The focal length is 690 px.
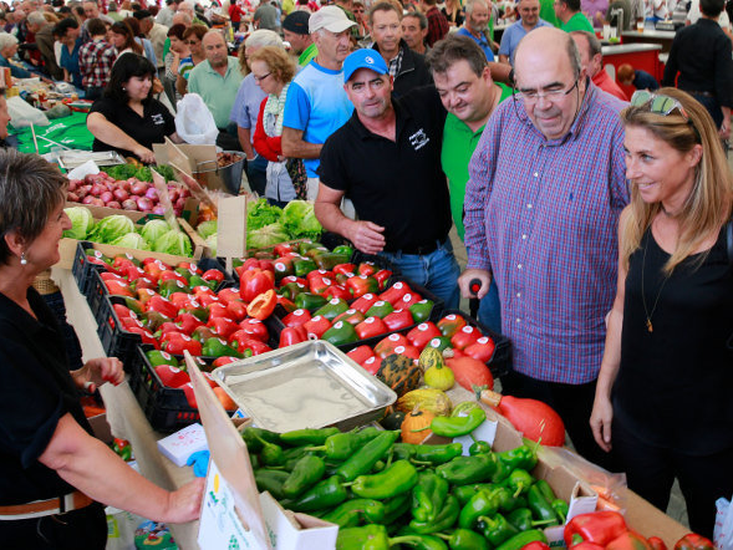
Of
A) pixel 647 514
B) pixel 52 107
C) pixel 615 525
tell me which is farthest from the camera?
pixel 52 107

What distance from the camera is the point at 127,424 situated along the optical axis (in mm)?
2837

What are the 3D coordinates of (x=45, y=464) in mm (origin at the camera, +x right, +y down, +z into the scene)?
(-851, 504, 1856)

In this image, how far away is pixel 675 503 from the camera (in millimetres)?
3194

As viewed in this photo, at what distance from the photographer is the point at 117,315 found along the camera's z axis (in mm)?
2964

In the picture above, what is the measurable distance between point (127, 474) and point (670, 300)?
5.25 ft

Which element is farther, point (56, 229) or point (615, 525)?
point (56, 229)

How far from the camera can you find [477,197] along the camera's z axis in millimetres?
3014

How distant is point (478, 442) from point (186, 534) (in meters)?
0.94

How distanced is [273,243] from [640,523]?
2.88 meters

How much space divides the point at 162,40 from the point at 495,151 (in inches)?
408

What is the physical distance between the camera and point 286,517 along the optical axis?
56.3 inches

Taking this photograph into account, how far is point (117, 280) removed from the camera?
134 inches

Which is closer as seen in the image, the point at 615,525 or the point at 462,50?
the point at 615,525

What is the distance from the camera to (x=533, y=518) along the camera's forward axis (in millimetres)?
1710

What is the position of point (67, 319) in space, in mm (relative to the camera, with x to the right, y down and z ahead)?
(-1853, 274, 4338)

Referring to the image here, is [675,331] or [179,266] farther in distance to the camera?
[179,266]

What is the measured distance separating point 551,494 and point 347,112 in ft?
11.3

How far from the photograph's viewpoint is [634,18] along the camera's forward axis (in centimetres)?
1302

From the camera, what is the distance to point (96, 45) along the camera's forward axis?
9010 mm

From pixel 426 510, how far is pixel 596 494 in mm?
422

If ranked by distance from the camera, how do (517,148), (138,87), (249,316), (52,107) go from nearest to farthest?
(517,148) < (249,316) < (138,87) < (52,107)

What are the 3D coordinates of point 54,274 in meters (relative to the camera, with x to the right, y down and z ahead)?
(-1.97, 0.00, 4.41)
